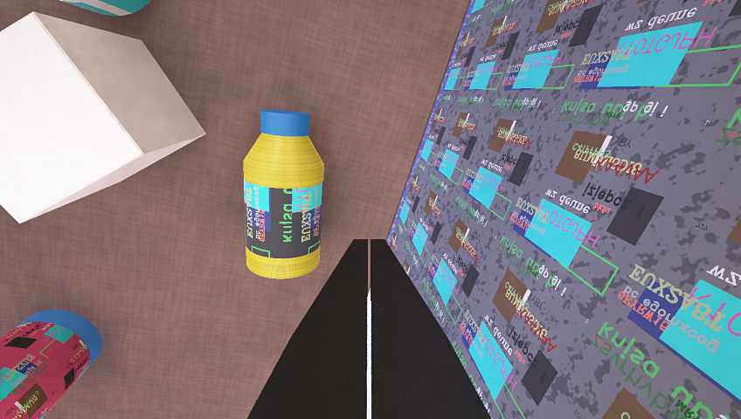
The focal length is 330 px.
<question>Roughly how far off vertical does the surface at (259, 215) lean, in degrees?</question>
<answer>~61 degrees</answer>
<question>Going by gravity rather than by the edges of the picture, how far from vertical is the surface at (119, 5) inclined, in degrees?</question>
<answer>~0 degrees</answer>
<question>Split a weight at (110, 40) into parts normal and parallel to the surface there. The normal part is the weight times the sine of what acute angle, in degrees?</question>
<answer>~0 degrees</answer>
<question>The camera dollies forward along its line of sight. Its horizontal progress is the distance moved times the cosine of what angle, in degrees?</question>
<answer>~70 degrees</answer>
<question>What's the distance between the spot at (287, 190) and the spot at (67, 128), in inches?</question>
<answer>~4.1 inches</answer>
